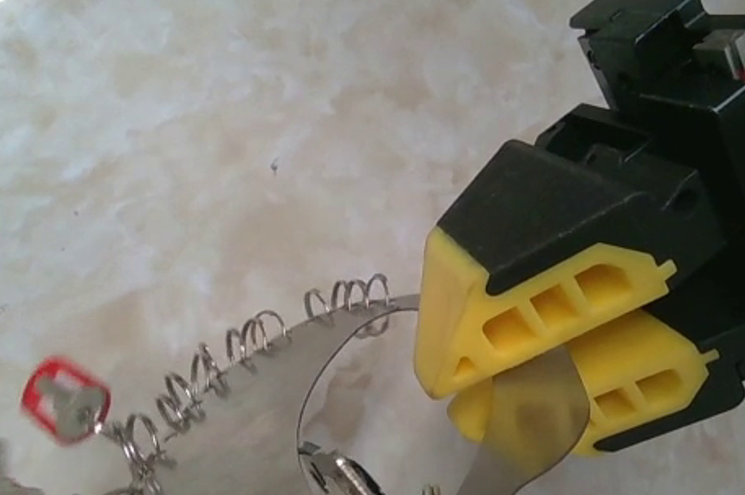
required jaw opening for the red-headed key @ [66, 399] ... 3 cm
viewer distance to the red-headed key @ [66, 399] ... 27 cm
